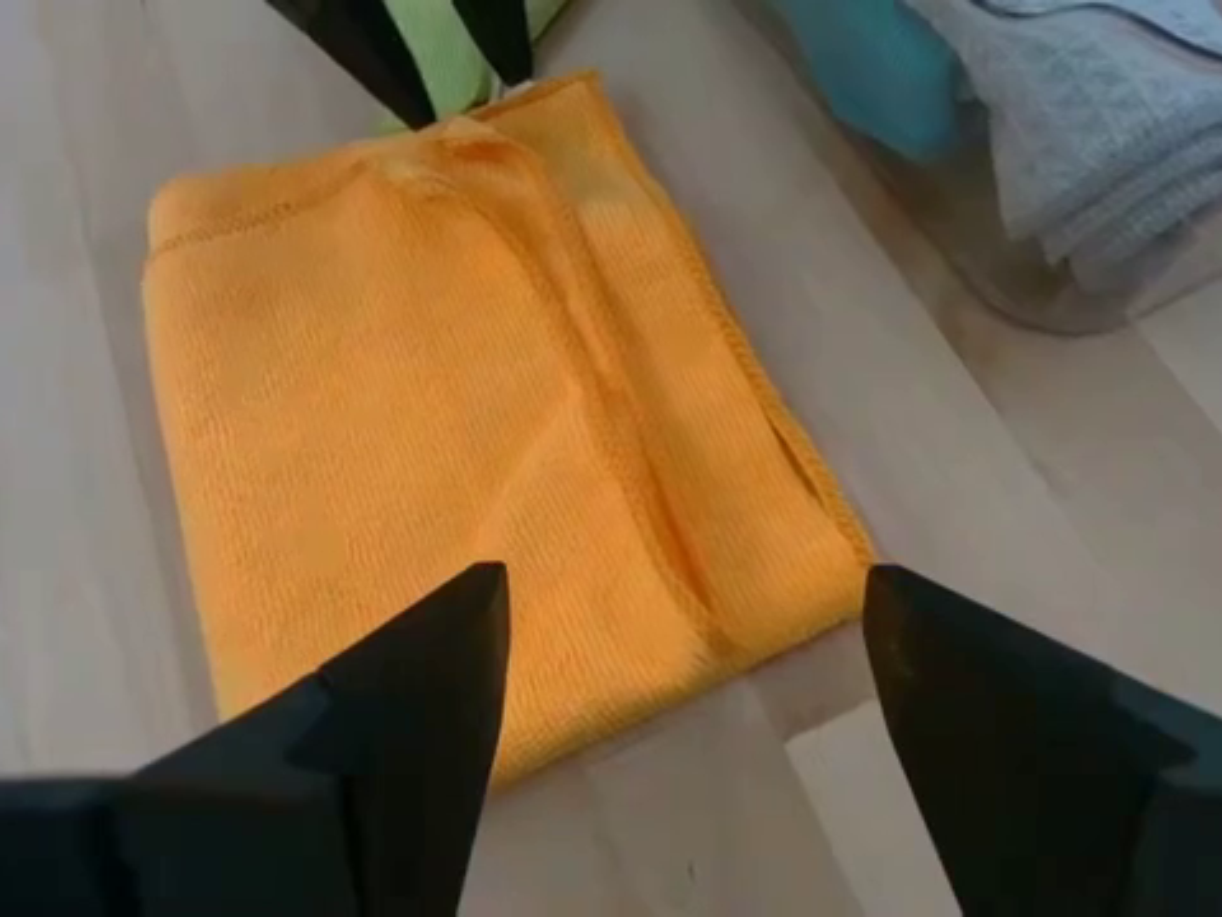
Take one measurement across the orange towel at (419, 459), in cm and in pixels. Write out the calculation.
Real size ≈ 16.1 cm
Opposite edges: (185, 521), (758, 371)
Size in pixels = sqrt((758 - 185)^2 + (521 - 371)^2) = 592 px
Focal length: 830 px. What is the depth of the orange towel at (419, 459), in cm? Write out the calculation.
Depth = focal length * real size / size in pixels = 830 * 16.1 / 592 = 22.6 cm
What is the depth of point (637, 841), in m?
0.206
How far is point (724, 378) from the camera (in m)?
0.230
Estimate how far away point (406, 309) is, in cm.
24.2
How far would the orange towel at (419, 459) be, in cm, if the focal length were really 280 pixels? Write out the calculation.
Depth = focal length * real size / size in pixels = 280 * 16.1 / 592 = 7.6 cm
